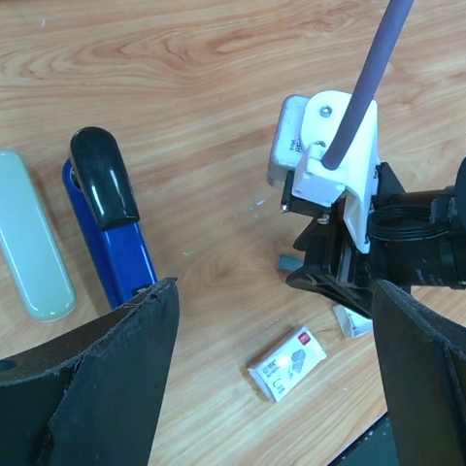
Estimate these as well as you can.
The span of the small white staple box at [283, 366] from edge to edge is 0.033m.
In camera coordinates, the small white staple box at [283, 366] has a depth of 0.314m.
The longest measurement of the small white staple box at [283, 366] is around 0.056m.
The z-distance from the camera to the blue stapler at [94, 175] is 0.247m.
